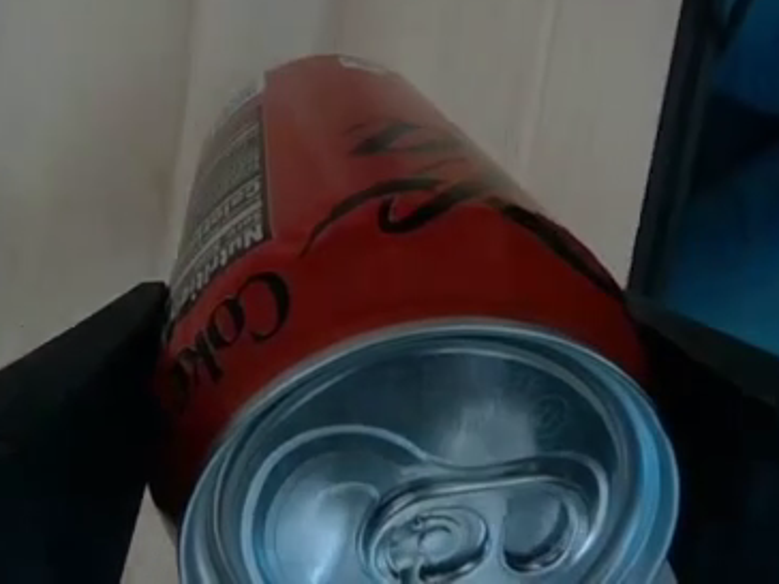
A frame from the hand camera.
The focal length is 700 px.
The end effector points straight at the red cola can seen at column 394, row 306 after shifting four millimetres left and twenty-one millimetres up.
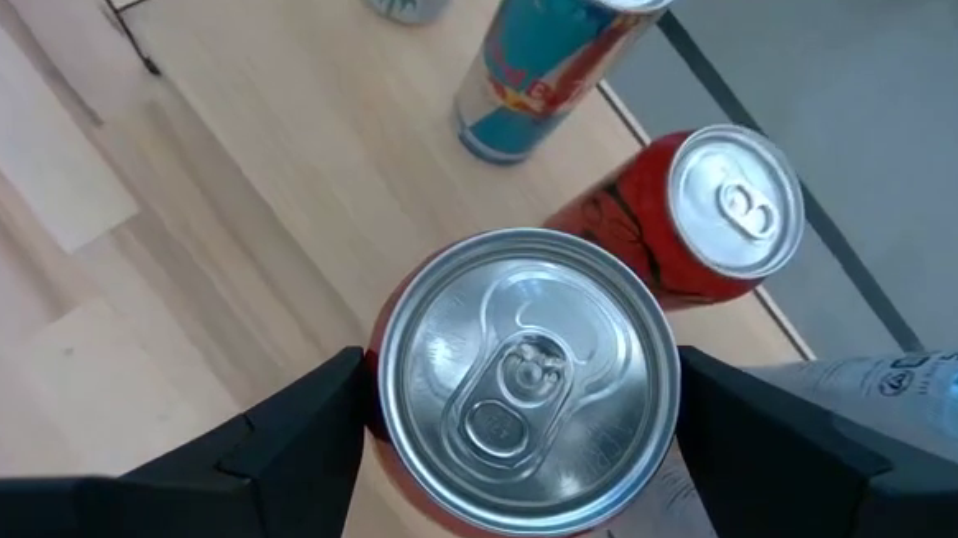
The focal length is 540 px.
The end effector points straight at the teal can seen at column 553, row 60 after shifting nineteen millimetres right and sixty-two millimetres up.
